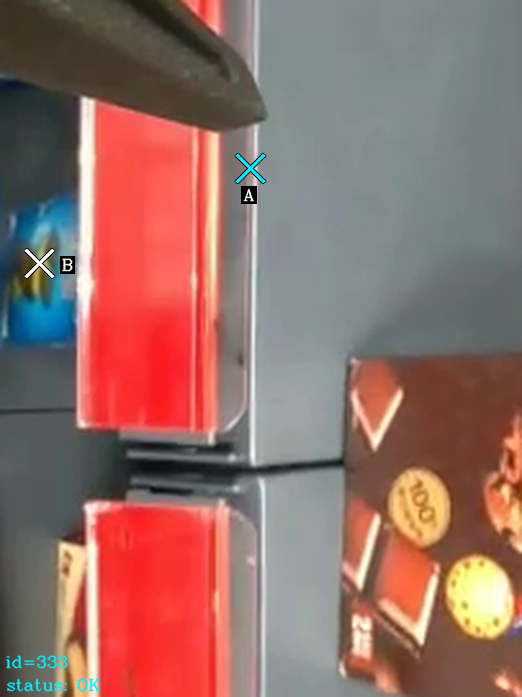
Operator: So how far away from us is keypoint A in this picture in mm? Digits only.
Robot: 223
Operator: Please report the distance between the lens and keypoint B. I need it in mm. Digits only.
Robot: 574
